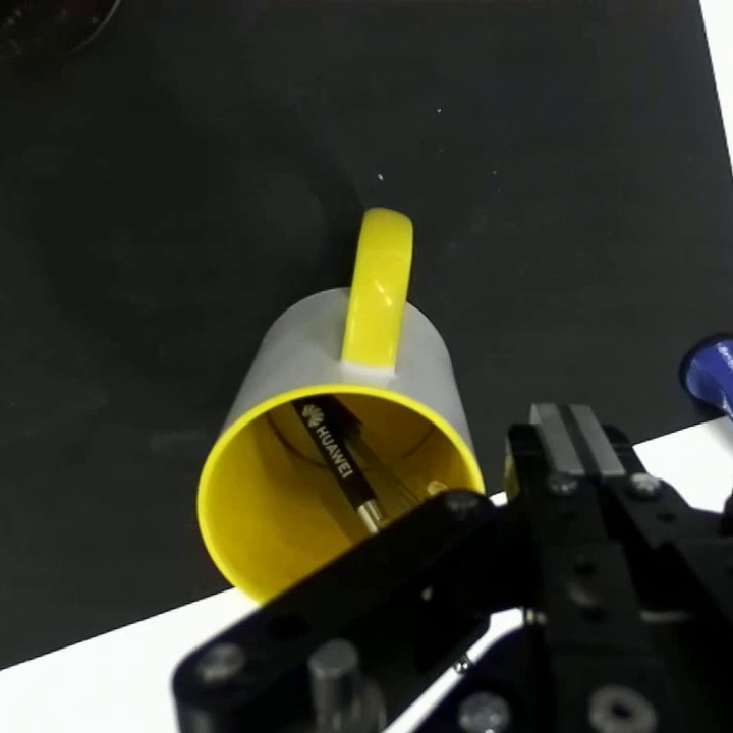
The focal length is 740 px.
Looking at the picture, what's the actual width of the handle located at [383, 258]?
Around 1.5 cm, I'd say.
